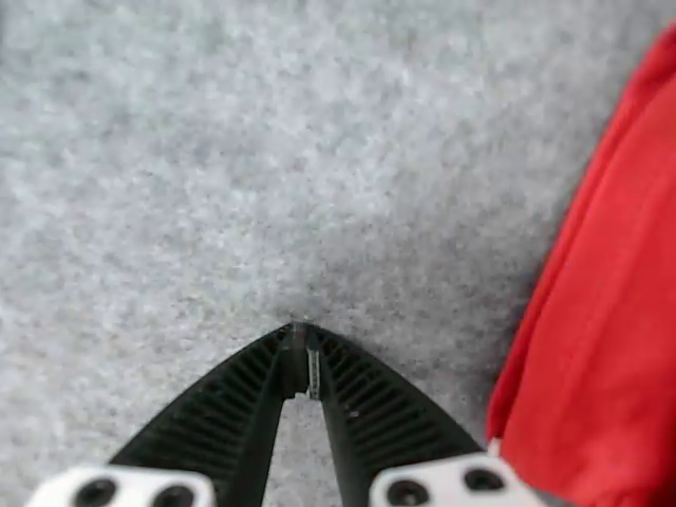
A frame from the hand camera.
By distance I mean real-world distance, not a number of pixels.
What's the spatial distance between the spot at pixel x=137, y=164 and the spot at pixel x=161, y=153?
Roughly 0.005 meters.
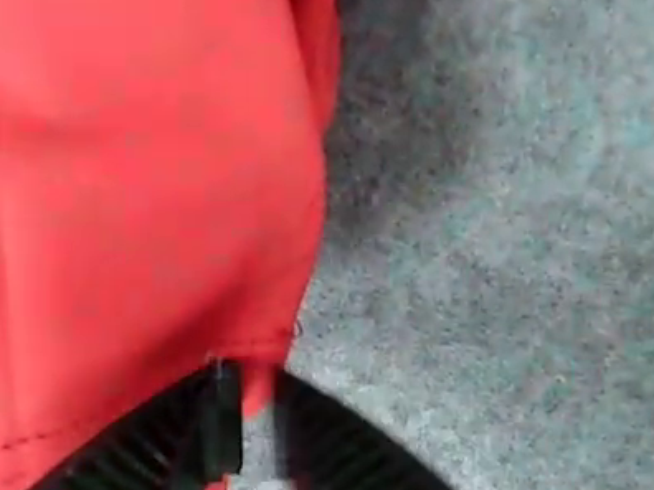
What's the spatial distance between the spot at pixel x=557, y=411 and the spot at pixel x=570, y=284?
Roughly 0.026 meters.
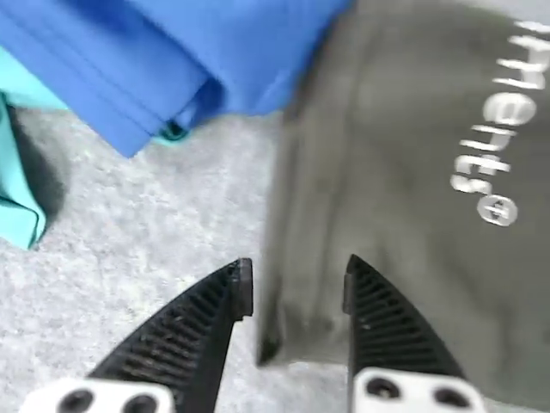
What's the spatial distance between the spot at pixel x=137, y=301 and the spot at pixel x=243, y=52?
Roughly 0.119 meters.
